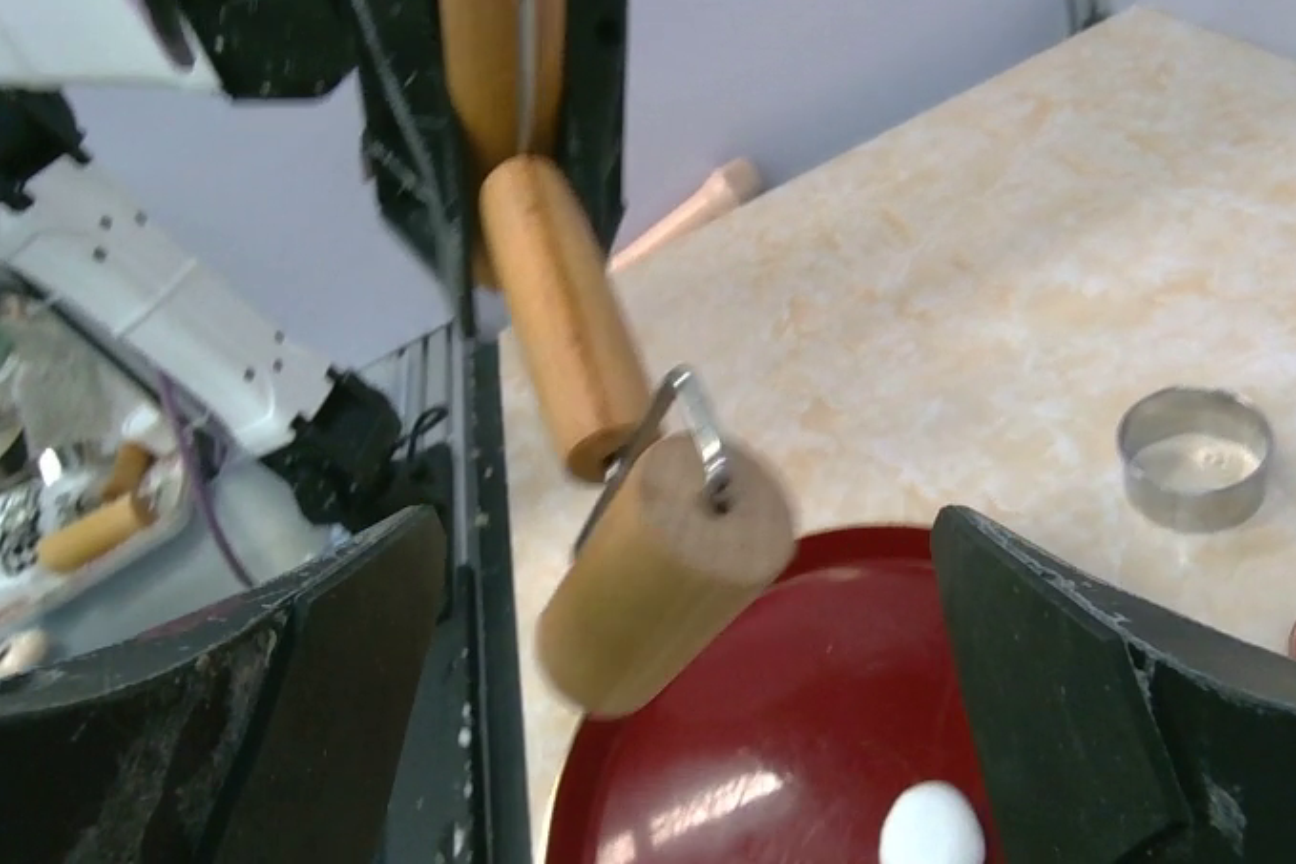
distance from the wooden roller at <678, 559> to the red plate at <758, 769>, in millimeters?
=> Estimated: 328 millimeters.
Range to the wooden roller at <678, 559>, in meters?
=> Roughly 0.128 meters from the viewpoint.
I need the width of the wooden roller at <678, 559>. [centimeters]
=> 2.8 centimeters or so.
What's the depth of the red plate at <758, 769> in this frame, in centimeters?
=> Around 41.4 centimeters.
